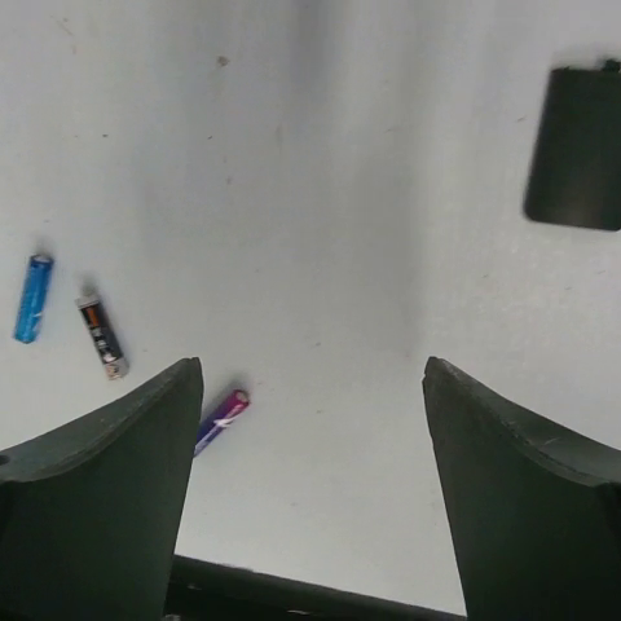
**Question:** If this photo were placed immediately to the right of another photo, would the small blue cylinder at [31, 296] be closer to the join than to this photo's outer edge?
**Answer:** yes

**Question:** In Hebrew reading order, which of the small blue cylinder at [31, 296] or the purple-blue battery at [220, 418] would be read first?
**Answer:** the purple-blue battery

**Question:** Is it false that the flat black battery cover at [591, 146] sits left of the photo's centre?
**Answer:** yes

